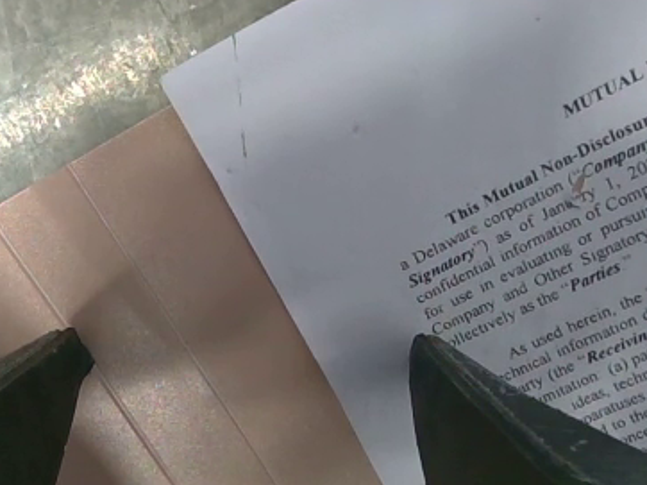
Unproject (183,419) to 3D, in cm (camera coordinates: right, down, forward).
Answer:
(-3.1, 3.9, 15.2)

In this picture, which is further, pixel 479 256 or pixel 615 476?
pixel 479 256

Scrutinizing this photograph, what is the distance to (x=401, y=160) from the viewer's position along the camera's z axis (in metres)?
0.14

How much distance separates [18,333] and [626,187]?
12.9 cm

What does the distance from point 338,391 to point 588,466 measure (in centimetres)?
7.8

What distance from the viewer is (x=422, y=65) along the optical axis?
13.5 cm

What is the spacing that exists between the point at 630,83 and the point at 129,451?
0.13m

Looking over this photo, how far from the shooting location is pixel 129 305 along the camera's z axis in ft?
0.47

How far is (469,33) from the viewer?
13.4cm

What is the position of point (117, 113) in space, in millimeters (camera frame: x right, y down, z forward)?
(-40, -25, 133)

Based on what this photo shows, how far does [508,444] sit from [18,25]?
111 mm

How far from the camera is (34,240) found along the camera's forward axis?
139 mm

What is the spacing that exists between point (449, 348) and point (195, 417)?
58 mm

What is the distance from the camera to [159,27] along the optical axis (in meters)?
0.13

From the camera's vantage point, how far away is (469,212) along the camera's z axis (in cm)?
14.3

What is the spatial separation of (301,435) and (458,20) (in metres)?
0.09

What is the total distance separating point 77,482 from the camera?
0.15 metres

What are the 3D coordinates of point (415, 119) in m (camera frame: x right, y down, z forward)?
(0.017, -0.024, 0.138)

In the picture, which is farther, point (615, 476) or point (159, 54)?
point (159, 54)

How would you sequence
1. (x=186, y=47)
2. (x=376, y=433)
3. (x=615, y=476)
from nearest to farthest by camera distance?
1. (x=615, y=476)
2. (x=186, y=47)
3. (x=376, y=433)

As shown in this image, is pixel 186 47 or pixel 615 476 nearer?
pixel 615 476

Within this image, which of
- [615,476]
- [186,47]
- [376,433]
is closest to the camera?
[615,476]

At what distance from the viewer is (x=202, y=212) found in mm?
140
